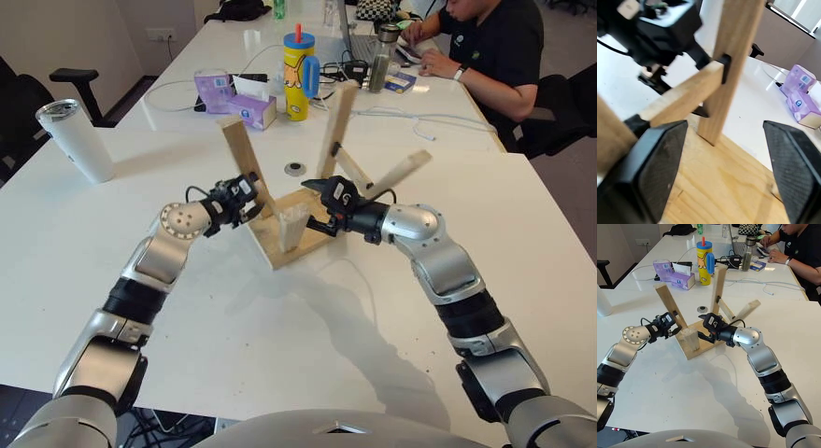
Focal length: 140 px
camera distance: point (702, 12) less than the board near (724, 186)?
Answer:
no
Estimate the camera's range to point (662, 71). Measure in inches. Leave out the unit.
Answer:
6.7
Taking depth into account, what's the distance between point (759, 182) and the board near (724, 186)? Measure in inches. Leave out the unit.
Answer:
2.8
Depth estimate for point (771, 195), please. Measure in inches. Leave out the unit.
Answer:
8.9
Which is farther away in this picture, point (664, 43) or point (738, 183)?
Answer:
point (738, 183)
